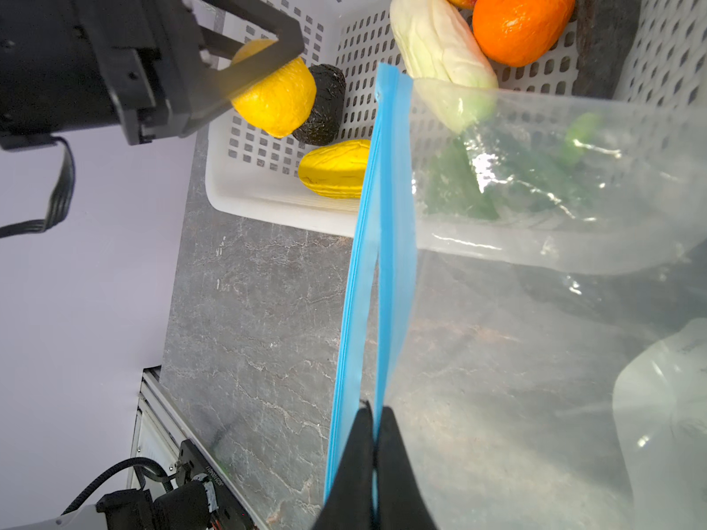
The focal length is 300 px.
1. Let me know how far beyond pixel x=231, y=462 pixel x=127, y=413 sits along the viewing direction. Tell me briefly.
Estimated 0.233 metres.
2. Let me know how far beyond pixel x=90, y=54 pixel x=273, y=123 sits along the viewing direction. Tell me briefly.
Estimated 0.060 metres.
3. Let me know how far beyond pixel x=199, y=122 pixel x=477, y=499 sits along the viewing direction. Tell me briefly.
Estimated 0.069 metres.
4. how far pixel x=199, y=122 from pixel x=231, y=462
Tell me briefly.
My estimate is 0.439 metres.
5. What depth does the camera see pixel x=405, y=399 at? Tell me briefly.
0.261 metres or so.
